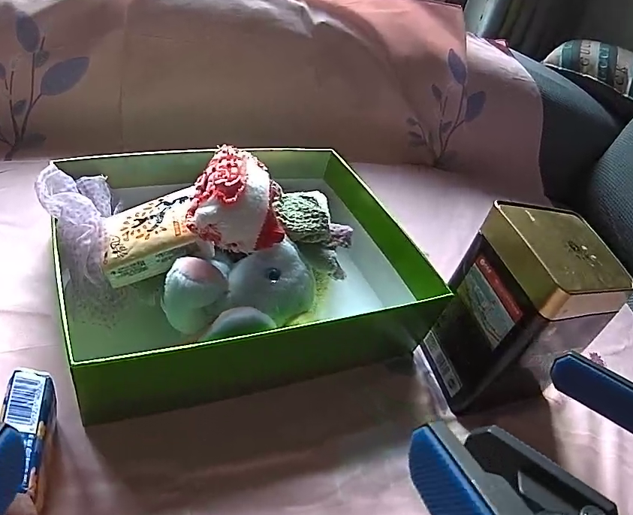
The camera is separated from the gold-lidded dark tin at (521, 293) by 29.1 cm.
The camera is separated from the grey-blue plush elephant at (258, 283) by 28.5 cm.
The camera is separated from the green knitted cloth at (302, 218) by 31.0 cm.
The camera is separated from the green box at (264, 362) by 28.0 cm.
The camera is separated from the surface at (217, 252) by 30.1 cm.
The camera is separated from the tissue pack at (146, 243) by 27.6 cm.
